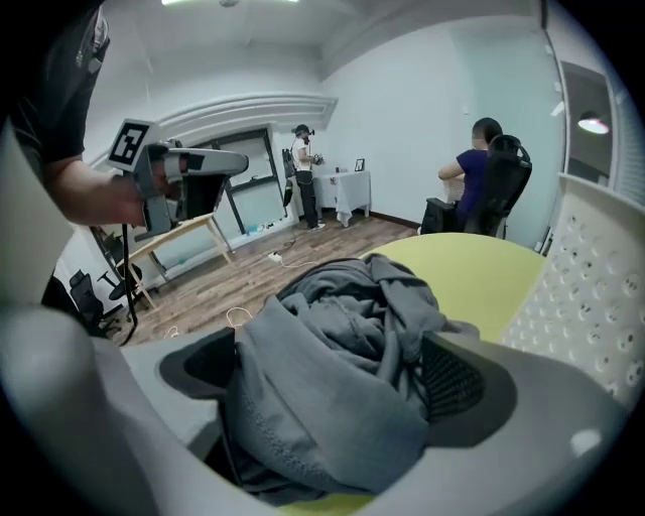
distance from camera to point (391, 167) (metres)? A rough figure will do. It's 1.87m away.
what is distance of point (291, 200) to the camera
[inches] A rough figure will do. Depth: 109in.
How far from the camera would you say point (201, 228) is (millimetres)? 2244mm, roughly.
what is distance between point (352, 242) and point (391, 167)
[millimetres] About 1229mm, straight-line.
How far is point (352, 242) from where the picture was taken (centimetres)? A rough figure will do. About 197cm from the camera.
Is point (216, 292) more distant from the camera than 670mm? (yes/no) yes
